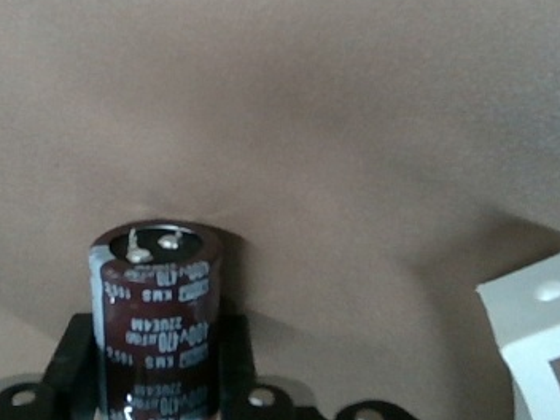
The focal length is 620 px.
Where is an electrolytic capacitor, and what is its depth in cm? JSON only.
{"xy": [153, 268], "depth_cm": 13.1}
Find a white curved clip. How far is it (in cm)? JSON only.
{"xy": [557, 307], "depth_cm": 12.5}
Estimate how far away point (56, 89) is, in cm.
14.8
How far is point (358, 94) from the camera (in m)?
0.137
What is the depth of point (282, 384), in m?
0.156
